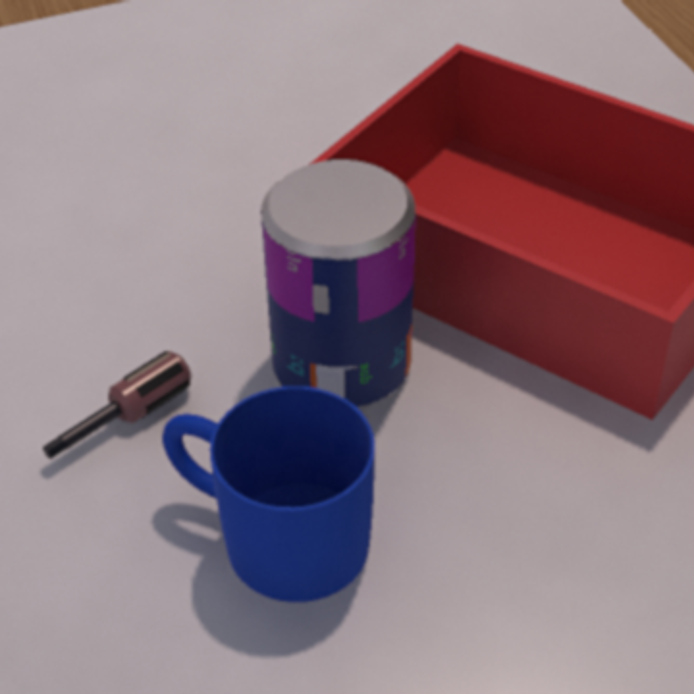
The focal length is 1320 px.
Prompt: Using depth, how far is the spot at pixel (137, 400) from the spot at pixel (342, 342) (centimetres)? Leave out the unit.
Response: 11.0

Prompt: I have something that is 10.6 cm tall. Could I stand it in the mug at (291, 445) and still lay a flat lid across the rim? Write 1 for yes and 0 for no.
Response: 0

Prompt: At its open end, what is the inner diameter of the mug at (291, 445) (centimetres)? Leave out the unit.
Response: 6.9

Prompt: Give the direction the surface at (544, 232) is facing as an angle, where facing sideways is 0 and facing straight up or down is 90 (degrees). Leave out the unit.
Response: 90

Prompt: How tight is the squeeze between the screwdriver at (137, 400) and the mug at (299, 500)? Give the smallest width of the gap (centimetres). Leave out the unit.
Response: 4.8

